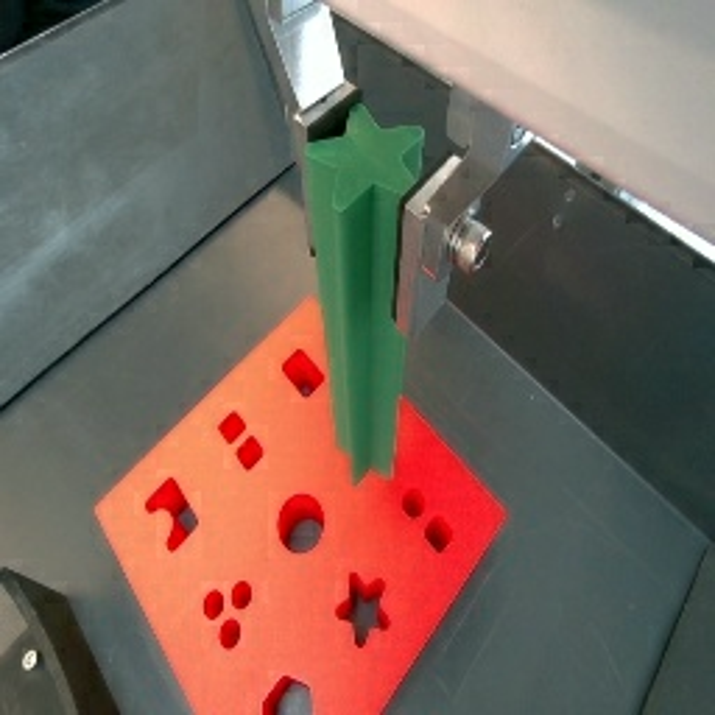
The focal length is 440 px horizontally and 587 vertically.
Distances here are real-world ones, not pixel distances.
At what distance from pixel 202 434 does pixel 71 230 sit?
24.3 centimetres

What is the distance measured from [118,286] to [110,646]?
10.82 inches

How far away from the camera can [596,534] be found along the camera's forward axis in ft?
1.225

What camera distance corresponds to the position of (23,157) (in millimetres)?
425

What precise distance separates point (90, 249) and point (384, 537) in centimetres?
38.2

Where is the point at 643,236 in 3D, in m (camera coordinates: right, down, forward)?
(0.201, -0.062, 0.295)

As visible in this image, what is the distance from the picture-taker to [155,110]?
475mm

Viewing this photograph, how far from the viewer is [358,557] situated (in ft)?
1.056

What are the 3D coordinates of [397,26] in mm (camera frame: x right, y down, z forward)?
(9, -48, 83)

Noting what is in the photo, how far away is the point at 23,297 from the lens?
437 millimetres

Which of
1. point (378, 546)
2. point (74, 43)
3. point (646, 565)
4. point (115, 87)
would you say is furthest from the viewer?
point (115, 87)

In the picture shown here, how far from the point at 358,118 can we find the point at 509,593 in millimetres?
327

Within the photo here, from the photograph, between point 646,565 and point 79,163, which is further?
point 79,163

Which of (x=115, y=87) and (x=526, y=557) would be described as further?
(x=115, y=87)

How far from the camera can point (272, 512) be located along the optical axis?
13.25 inches

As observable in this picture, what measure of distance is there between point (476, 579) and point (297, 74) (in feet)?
1.094

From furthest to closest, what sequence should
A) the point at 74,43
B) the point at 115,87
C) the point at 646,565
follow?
the point at 115,87
the point at 74,43
the point at 646,565

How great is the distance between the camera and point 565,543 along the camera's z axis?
37.1cm

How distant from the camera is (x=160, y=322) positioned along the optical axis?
474mm

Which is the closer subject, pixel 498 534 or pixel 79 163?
pixel 498 534

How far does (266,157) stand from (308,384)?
261 millimetres

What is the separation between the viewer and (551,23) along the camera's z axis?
0.205ft

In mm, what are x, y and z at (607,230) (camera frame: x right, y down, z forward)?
(185, -68, 310)
